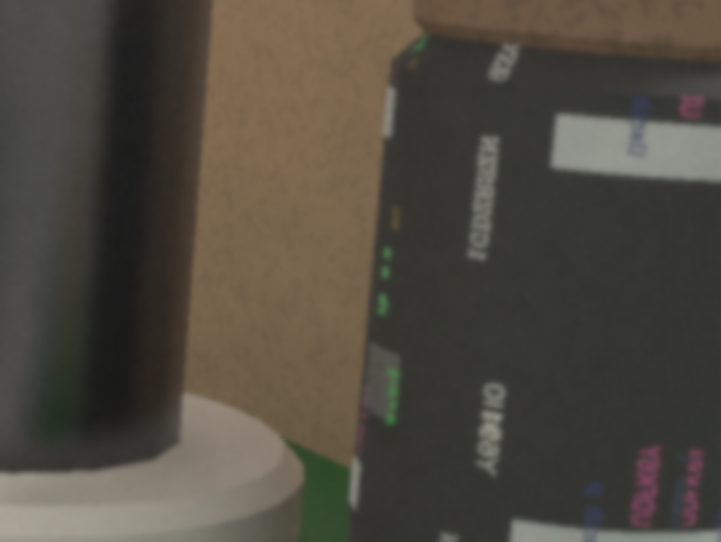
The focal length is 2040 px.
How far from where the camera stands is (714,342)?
0.990 feet

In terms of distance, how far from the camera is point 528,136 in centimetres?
29.7

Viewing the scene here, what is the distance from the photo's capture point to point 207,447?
37.4 centimetres

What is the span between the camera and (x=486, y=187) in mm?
301

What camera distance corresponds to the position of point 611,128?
0.29 meters

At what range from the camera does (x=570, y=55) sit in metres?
0.30

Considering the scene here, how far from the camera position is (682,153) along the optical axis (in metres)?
0.29

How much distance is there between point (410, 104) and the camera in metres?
0.31

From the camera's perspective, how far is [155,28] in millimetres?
343

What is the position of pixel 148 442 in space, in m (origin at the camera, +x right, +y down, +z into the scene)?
(-0.037, 0.030, 0.359)
